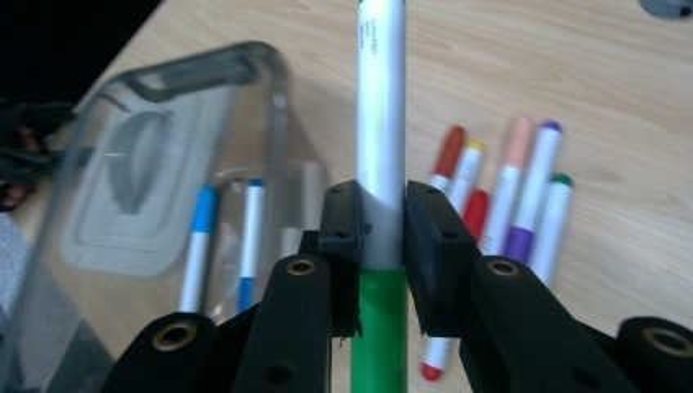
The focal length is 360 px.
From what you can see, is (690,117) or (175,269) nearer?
(690,117)

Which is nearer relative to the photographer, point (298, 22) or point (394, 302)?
point (394, 302)

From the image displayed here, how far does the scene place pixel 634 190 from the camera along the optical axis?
9.61 inches

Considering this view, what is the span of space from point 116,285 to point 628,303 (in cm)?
42.7

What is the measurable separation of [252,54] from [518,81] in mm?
218

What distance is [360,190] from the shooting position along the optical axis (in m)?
0.10

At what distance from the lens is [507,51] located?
311 mm

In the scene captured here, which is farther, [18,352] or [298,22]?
[298,22]

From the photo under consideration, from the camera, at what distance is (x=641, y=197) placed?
24.2 centimetres

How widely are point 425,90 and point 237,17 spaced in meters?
0.27

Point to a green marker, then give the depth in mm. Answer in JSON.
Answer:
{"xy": [381, 148], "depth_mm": 97}

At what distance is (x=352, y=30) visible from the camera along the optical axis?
37.4cm

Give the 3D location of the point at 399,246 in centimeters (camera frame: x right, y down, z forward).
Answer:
(1.5, 1.4, 9.6)

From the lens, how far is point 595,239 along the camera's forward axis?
0.24m

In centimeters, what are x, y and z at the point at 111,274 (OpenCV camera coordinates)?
(-23.7, 7.9, 35.7)

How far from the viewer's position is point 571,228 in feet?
0.81

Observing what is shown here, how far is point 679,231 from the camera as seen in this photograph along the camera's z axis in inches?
9.00

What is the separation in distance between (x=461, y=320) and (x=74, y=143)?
278 millimetres
